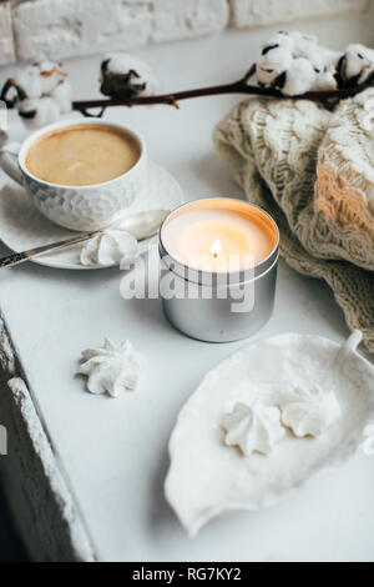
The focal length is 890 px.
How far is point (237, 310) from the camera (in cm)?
55.9
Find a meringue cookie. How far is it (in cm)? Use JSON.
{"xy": [112, 369], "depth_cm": 55.1}
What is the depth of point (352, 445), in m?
0.499
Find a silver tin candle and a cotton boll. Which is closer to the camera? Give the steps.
Silver tin candle: pixel (218, 269), depth ≈ 56.0 cm
Cotton boll: pixel (126, 76), depth ≈ 69.6 cm
Comparison: 56.0 < 69.6
Answer: silver tin candle
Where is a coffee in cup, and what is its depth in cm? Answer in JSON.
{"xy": [82, 155], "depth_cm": 64.0}
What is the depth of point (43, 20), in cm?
76.7
